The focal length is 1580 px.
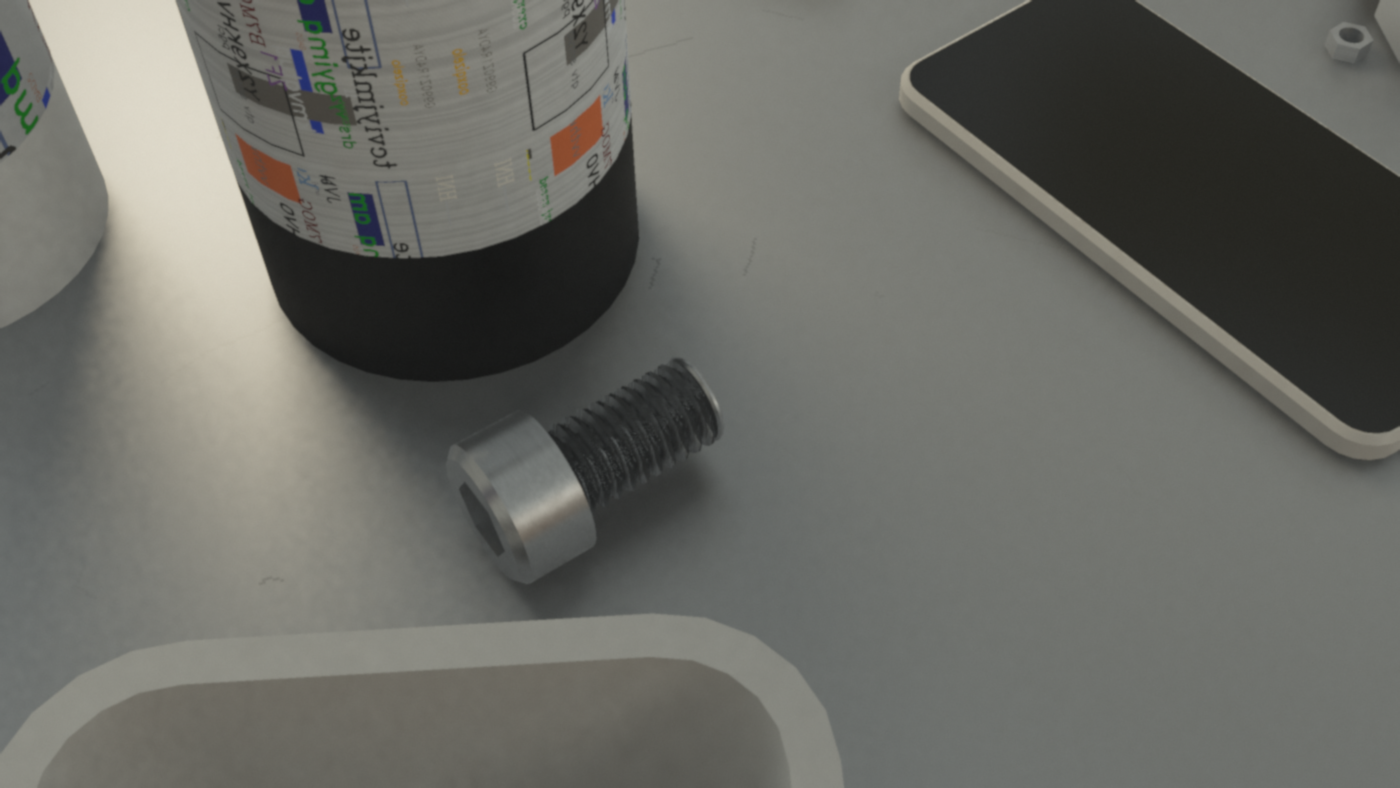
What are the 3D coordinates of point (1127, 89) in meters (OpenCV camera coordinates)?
(0.107, -0.076, 0.394)

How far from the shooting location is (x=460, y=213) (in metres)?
0.310

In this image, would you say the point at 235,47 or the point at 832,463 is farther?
the point at 832,463

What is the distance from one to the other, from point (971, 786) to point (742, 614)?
5.5 cm

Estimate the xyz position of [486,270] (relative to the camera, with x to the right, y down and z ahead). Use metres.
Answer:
(-0.044, -0.025, 0.325)

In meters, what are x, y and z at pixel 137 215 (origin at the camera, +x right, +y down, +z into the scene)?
(-0.136, -0.043, 0.383)

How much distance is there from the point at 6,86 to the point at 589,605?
0.164 m

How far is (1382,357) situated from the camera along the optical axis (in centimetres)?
33.9

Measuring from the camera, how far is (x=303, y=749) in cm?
22.3

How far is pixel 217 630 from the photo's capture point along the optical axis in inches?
12.24

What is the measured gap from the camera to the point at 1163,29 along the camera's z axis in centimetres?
40.8

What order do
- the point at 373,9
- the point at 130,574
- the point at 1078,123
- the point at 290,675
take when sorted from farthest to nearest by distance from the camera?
the point at 1078,123 > the point at 130,574 > the point at 373,9 > the point at 290,675

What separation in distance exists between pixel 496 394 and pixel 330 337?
0.039 metres

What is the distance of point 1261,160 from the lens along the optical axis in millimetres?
377

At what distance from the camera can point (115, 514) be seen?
32.8 centimetres

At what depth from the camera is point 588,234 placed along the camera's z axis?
13.29 inches

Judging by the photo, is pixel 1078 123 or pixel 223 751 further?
pixel 1078 123

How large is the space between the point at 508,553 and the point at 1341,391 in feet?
0.584

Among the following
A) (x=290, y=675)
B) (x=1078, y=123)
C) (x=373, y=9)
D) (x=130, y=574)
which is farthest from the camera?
(x=1078, y=123)

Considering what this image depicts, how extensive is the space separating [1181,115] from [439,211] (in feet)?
0.622

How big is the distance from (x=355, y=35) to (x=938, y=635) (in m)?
0.156

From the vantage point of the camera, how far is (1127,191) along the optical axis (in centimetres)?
37.1

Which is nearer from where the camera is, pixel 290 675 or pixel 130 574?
pixel 290 675
